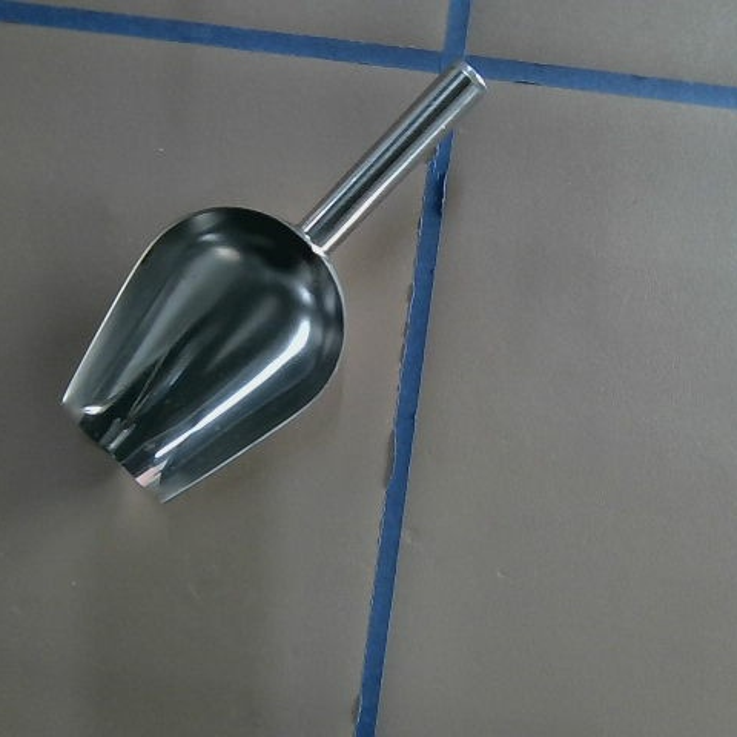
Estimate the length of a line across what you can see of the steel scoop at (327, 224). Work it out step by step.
Actual size ≈ 23.5 cm
Opposite edges: (105, 448), (477, 75)
Apparent size = √((477 − 105)² + (448 − 75)²) = 527 px
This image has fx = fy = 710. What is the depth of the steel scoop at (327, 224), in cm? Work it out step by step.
Depth = focal length × actual size / apparent size = 710 × 23.5 / 527 = 31.7 cm
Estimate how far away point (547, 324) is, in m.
0.346
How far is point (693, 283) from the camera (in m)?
0.343
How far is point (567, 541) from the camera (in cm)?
35.3
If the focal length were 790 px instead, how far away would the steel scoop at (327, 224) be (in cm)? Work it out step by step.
Depth = focal length × actual size / apparent size = 790 × 23.5 / 527 = 35.2 cm
